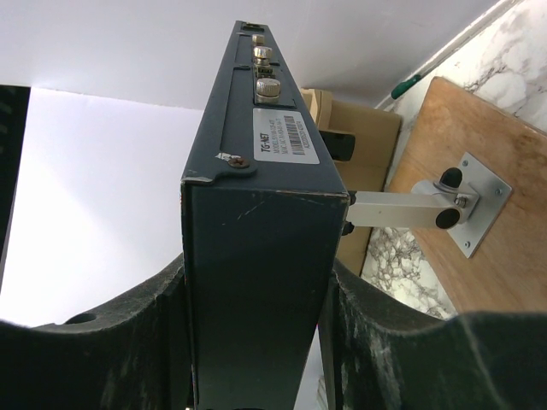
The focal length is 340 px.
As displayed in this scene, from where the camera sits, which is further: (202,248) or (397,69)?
(397,69)

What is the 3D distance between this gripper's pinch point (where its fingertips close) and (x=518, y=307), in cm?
31.6

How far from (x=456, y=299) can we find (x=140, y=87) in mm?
846

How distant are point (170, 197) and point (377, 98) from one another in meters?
0.611

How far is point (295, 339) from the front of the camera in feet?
0.386

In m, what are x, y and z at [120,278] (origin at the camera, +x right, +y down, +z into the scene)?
(-0.434, 0.196, 0.926)

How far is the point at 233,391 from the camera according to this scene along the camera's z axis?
5.26 inches

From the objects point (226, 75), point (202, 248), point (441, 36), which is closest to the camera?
point (202, 248)

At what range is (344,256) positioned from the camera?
745mm

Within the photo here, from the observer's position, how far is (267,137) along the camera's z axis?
111 mm

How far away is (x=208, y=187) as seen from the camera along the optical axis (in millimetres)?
82

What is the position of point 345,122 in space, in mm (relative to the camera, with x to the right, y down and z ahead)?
(133, -163, 641)

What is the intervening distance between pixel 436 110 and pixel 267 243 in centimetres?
52.6

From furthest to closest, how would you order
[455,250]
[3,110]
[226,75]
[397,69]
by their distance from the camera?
[3,110], [397,69], [455,250], [226,75]

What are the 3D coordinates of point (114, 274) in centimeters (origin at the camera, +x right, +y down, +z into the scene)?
(-44.8, 18.7, 92.4)

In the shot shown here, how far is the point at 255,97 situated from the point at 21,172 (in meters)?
1.014

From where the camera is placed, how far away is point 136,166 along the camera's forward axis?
0.945 m

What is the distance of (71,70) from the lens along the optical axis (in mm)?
809

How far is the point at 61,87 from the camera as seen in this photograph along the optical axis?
920 mm

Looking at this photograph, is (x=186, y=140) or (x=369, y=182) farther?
(x=186, y=140)

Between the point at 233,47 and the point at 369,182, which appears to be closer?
the point at 233,47

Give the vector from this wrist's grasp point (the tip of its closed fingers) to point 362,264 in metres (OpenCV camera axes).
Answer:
(0.204, 0.111, 0.616)

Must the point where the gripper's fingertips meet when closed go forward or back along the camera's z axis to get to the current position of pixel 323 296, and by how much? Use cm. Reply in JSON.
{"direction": "back", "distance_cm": 4.3}

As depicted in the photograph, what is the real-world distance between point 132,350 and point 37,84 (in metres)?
1.127

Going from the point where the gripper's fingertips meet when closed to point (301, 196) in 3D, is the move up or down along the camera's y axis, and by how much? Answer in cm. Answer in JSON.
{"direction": "up", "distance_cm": 2.2}

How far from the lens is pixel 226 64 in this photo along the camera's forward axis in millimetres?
186

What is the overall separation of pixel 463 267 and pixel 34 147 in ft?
3.428
